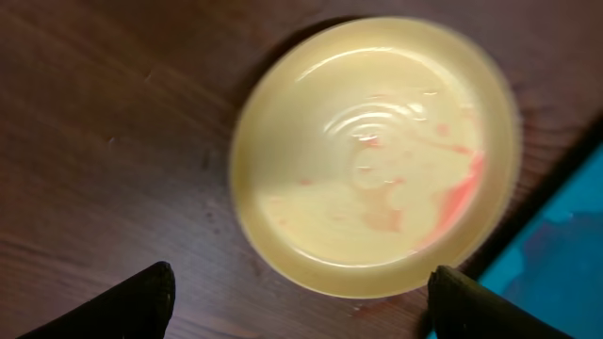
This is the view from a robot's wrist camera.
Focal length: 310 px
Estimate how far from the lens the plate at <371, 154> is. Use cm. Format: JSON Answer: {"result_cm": 19.9}
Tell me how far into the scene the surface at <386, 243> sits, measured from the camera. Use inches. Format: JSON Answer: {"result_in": 8.8}
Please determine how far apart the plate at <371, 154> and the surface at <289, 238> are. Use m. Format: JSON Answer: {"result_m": 0.080}
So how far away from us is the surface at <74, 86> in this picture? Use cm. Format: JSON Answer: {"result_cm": 17.2}
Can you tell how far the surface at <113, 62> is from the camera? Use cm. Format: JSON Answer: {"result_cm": 17.0}
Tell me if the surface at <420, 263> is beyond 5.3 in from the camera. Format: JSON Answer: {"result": true}
